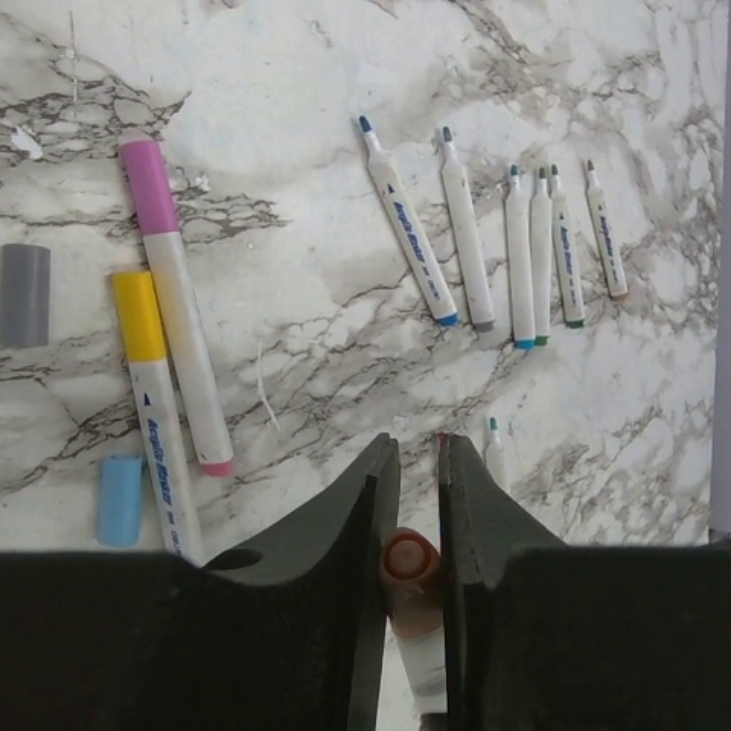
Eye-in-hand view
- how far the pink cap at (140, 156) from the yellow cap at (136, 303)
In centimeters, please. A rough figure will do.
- Approx. 5 cm.
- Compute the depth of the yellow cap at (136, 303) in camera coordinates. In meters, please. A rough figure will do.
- Approx. 0.20 m.
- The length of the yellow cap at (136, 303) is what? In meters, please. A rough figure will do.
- Approx. 0.03 m.
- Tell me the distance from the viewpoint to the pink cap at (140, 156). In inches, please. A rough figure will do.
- Approx. 8 in.
